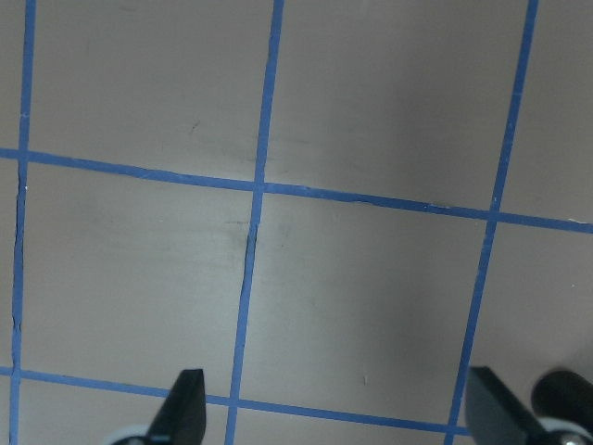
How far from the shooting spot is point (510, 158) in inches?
16.87

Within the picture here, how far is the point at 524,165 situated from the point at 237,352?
1.163 feet

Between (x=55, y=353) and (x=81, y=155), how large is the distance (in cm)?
21.8

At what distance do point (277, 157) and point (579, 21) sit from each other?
31.8 cm

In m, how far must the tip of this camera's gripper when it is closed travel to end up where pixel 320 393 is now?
0.333

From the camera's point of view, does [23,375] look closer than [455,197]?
No

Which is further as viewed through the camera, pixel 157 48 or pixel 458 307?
pixel 458 307

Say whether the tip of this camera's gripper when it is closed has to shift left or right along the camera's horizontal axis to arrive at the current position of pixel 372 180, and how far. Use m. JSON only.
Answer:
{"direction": "right", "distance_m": 0.061}

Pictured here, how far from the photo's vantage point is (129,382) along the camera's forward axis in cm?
46.9

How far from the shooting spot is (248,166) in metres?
0.433

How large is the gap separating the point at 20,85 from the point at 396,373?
1.597 feet

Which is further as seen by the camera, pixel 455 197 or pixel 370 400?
pixel 370 400

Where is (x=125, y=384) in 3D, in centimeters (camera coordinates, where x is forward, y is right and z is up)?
(47.0, -19.2, -17.8)

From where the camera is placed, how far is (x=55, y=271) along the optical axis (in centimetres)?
45.3

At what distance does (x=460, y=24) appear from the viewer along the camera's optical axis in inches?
16.17

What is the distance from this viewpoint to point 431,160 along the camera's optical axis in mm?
430

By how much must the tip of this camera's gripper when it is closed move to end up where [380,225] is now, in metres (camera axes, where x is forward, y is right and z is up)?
(0.280, 0.070, 0.054)

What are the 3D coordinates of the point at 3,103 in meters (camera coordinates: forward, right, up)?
(0.428, -0.299, 0.119)

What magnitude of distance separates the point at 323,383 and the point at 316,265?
0.132m

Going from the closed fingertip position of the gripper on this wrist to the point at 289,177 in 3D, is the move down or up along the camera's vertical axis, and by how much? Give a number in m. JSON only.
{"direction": "up", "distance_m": 0.103}

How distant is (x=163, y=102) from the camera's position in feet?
1.397

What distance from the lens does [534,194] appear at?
433 mm

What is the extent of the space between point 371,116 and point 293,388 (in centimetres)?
30.0

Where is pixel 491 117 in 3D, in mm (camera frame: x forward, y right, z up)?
(423, 188, 103)

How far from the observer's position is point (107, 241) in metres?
0.447
